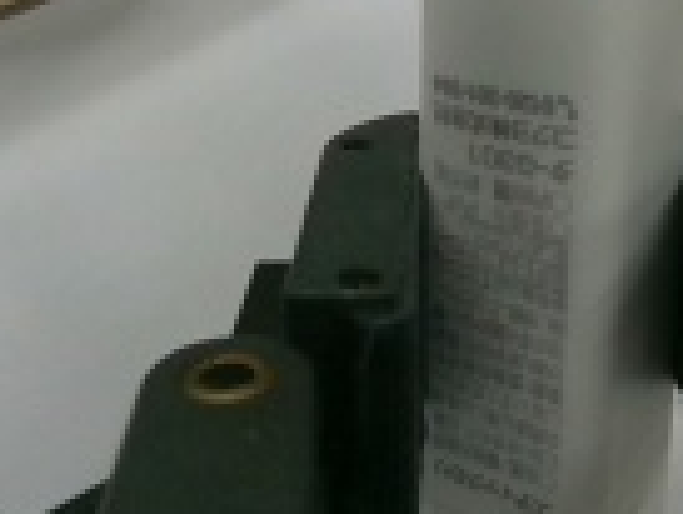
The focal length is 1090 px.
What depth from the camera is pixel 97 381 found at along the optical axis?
189mm

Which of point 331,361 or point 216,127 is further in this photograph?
point 216,127

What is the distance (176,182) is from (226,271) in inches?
0.97

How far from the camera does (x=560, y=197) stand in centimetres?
8.6

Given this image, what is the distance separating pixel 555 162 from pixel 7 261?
0.466ft

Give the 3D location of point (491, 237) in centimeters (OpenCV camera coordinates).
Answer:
(1.3, -0.2, 9.0)

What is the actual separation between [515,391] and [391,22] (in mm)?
163

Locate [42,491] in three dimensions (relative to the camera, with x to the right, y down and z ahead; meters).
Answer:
(-0.045, 0.035, 0.177)

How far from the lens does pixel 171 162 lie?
0.716 ft

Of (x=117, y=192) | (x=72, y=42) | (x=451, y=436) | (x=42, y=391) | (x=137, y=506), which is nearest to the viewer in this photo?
(x=137, y=506)

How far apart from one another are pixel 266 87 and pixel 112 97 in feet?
0.104

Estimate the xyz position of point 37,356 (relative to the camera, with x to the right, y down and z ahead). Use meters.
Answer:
(-0.051, 0.016, 0.192)

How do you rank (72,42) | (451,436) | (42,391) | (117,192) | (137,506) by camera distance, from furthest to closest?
(72,42) > (117,192) > (42,391) > (451,436) > (137,506)

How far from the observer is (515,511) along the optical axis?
0.098 m

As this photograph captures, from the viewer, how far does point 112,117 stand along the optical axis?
8.90 inches

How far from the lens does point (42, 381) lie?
189 mm

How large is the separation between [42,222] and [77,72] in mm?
40

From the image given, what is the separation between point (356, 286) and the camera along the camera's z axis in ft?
0.262

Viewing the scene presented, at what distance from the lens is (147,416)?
70 mm

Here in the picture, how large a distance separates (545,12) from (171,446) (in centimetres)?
4.2

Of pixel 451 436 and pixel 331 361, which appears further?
pixel 451 436

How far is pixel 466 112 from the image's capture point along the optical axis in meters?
0.088

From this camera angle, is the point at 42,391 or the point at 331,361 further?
the point at 42,391
